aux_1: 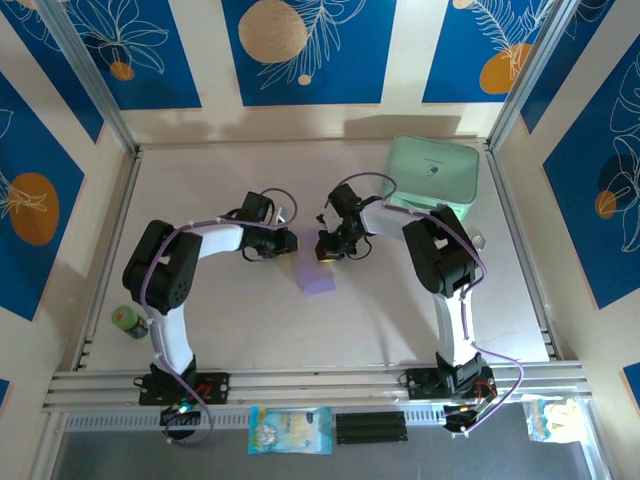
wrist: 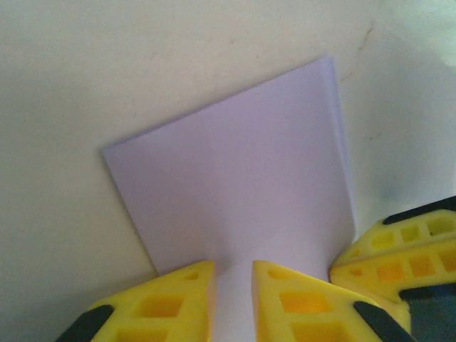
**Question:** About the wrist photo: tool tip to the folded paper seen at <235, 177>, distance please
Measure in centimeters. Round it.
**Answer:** 3cm

